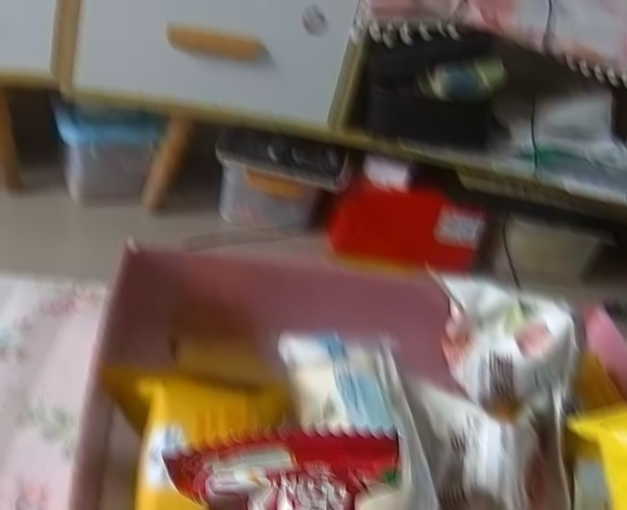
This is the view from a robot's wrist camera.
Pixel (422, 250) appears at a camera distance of 109 centimeters.
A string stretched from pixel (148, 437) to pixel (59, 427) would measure 7 centimeters.
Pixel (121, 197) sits 106 centimeters from the camera.
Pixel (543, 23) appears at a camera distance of 93 centimeters.
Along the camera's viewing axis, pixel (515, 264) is 114 centimeters out.
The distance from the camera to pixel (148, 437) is 22 centimeters.
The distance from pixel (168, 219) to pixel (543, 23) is 63 centimeters.
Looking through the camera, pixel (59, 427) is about 26 centimeters away.
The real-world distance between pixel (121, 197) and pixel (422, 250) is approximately 48 centimeters.
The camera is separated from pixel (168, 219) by 106 centimeters.
